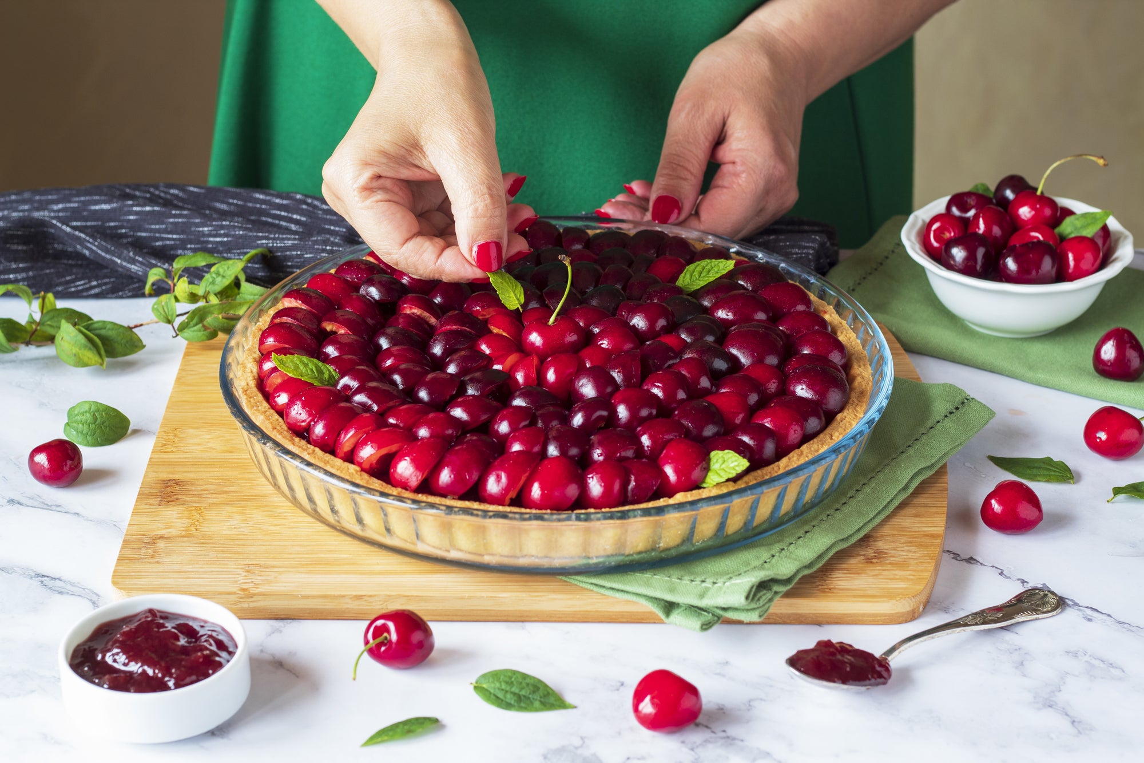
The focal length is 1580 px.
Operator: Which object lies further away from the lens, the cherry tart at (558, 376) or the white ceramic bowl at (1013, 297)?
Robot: the white ceramic bowl
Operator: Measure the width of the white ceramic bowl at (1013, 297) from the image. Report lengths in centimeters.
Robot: The white ceramic bowl at (1013, 297): about 9.9 cm.
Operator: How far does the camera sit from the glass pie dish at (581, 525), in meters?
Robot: It's about 0.603 m away.
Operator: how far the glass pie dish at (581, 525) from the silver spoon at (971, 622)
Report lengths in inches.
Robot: Around 6.3 in.
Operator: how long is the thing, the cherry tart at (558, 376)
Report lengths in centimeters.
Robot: I'd say 27.2 cm.
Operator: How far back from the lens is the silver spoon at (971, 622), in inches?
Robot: That's 24.5 in.
